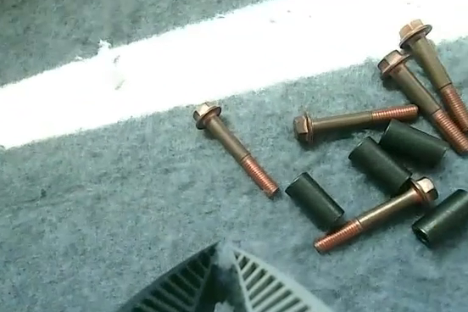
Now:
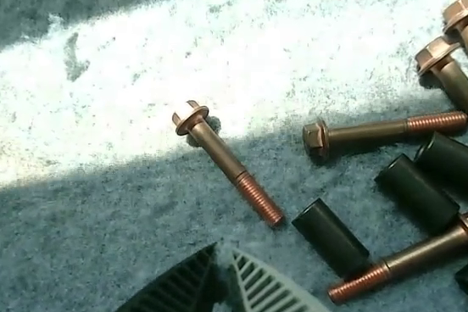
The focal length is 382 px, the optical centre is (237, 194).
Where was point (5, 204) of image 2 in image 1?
[60, 188]
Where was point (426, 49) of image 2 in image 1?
[384, 59]
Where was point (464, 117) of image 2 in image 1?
[415, 108]
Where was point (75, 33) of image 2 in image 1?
[118, 55]
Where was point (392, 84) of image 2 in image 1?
[361, 86]
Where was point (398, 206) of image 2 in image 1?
[367, 177]
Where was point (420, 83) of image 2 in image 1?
[383, 85]
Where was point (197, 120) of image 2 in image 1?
[212, 117]
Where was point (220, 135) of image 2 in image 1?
[229, 129]
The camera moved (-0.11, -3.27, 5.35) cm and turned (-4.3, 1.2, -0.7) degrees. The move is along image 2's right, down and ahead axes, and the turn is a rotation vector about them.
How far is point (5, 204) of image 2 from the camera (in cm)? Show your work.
Match in image 1: (60, 188)
Lens distortion: small
Corrected for the turn = (60, 188) rotated by (4.3, -1.2, 0.7) degrees = (50, 157)
Disparity in y = 157 - 204 = -47 px
Pixels from centre = 157 - 194 = -37 px
Depth = (focal length * move down - pixels from centre * move ahead) / disparity = (382 * (-3.27) - (-37) * 5.35) / (-47) = (-1249.14 - (-197.95)) / (-47) = -1051.19 / (-47) = 22.4 cm
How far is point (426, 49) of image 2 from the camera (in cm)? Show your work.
Match in image 1: (384, 59)
Lens distortion: small
Corrected for the turn = (384, 59) rotated by (4.3, -1.2, 0.7) degrees = (381, 29)
Disparity in x = 381 - 426 = -45 px
Pixels from centre = 381 - 237 = 144 px
Depth = (focal length * move right - pixels from centre * move ahead) / disparity = (382 * (-0.11) - 144 * 5.35) / (-45) = (-42.02 - 770.4) / (-45) = -812.42 / (-45) = 18.1 cm
